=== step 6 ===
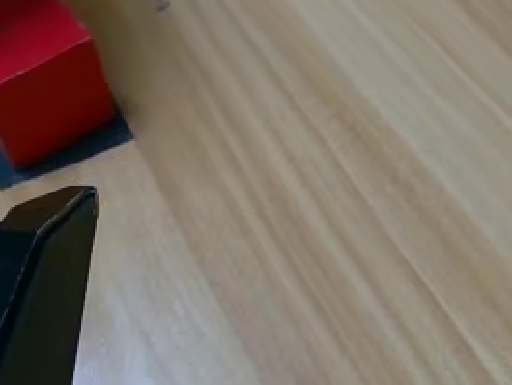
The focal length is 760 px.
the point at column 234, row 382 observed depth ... 21 cm.
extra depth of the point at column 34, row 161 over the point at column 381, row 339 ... 5 cm.
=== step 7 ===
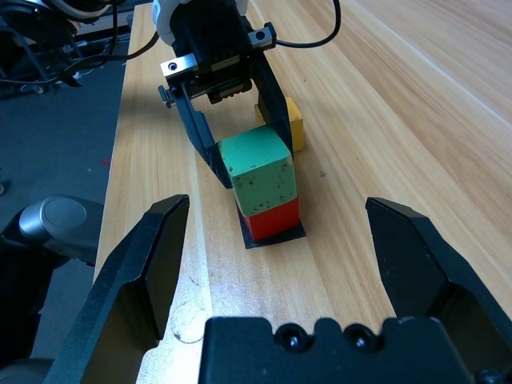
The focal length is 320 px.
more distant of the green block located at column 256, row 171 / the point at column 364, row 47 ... The point at column 364, row 47.
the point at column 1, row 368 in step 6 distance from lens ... 8 cm.
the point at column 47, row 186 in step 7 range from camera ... 149 cm.
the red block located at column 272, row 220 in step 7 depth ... 24 cm.
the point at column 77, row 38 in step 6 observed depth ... 24 cm.
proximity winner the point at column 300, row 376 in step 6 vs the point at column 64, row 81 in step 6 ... The point at column 300, row 376 in step 6.
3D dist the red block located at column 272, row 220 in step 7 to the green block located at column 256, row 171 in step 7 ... 5 cm.
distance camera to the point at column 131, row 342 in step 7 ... 8 cm.
